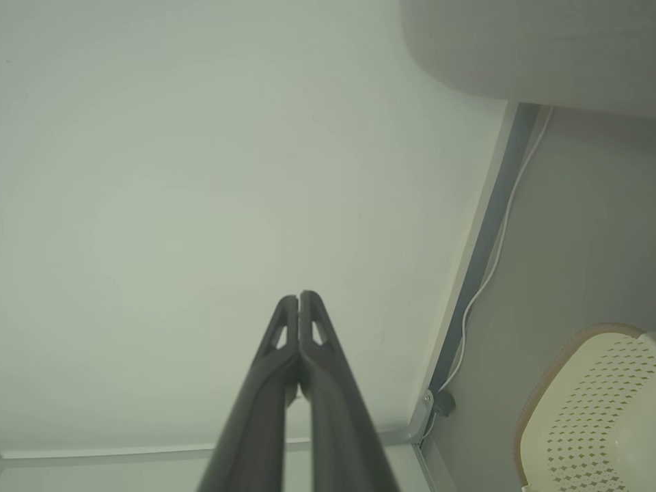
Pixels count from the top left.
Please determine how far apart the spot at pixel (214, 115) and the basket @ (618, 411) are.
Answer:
The actual distance between the spot at pixel (214, 115) and the basket @ (618, 411) is close to 75.0 cm.
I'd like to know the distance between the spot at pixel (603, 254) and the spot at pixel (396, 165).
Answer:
The spot at pixel (396, 165) lies at a distance from the spot at pixel (603, 254) of about 35.9 cm.
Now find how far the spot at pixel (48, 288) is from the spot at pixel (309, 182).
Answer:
The segment joining the spot at pixel (309, 182) and the spot at pixel (48, 288) has a length of 57.7 cm.
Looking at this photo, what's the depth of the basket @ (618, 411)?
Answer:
The range from the camera to the basket @ (618, 411) is 47.0 cm.
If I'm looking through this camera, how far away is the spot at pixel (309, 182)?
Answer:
From the viewpoint of this photo, the spot at pixel (309, 182) is 65.4 cm away.
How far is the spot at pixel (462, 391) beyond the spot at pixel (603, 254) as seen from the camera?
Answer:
The extra depth of the spot at pixel (462, 391) over the spot at pixel (603, 254) is 35.1 cm.
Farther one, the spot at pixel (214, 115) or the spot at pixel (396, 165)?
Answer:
Comparing the spot at pixel (396, 165) and the spot at pixel (214, 115), the more distant object is the spot at pixel (396, 165).
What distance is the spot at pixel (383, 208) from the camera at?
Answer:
The spot at pixel (383, 208) has a depth from the camera of 70.9 cm.
